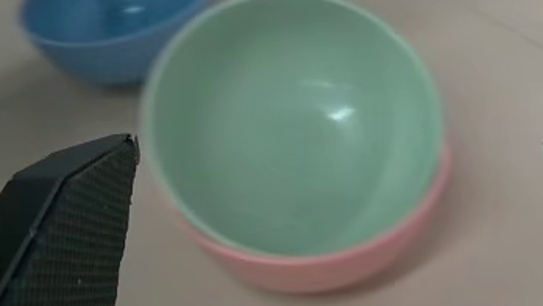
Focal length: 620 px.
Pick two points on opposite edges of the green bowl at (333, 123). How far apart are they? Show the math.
Physical span ≈ 13.2 cm
Opposite edges: (144, 123), (442, 123)
Span in the image = 442 - 144 = 298 px
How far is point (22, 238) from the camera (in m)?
0.066
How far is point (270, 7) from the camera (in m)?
0.294
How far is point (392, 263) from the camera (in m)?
0.296
